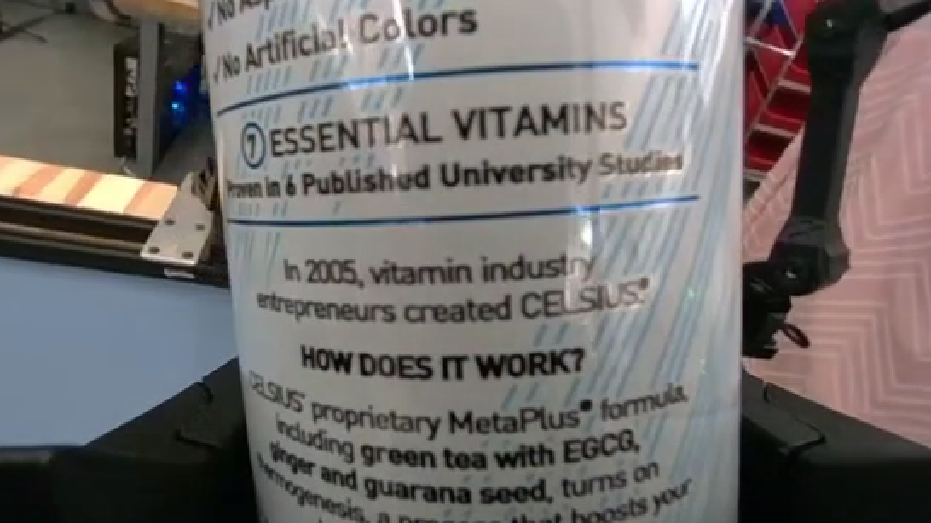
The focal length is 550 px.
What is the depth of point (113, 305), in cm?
48.9
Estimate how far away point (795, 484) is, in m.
0.058
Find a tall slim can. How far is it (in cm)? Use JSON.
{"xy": [479, 256], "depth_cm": 4.7}
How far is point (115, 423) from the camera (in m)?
0.391
